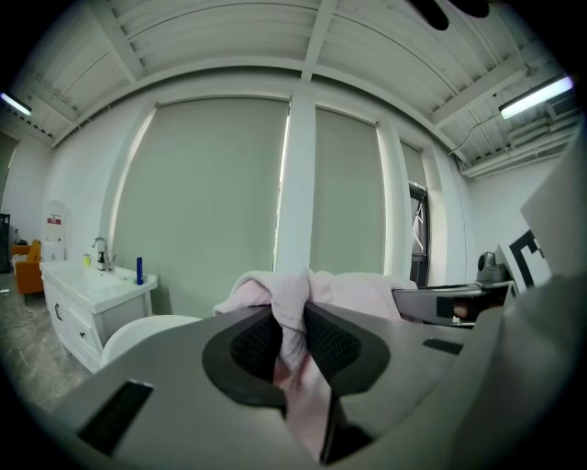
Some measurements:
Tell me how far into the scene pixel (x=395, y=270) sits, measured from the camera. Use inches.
It's 40.4 inches away.
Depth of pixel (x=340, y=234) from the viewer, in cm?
Around 108.4 centimetres.
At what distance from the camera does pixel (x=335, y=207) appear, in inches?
42.9 inches or so.
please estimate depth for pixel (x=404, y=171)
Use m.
That's 1.035 metres.
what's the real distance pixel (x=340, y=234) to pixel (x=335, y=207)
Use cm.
About 22.9 centimetres, straight-line.
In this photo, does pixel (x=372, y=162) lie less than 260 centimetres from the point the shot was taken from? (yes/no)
Yes.
